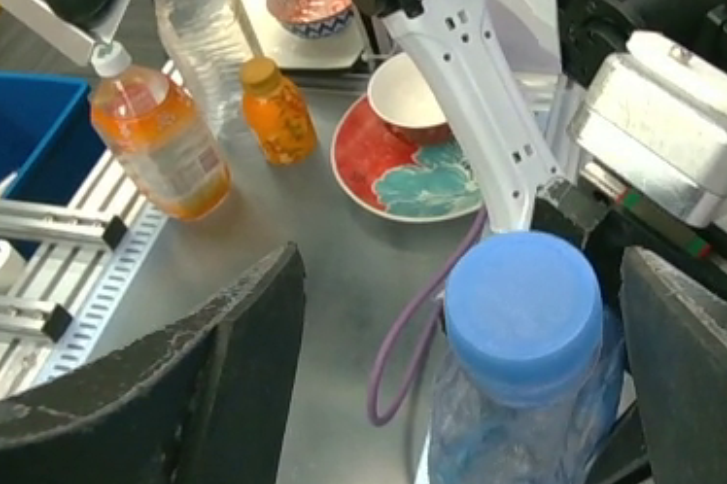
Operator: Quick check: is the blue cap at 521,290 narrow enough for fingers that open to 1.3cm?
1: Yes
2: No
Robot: 2
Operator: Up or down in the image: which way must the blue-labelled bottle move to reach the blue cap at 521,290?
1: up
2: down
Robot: 1
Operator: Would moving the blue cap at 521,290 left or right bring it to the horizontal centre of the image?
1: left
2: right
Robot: 1
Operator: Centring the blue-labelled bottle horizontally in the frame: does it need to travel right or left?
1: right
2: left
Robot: 2
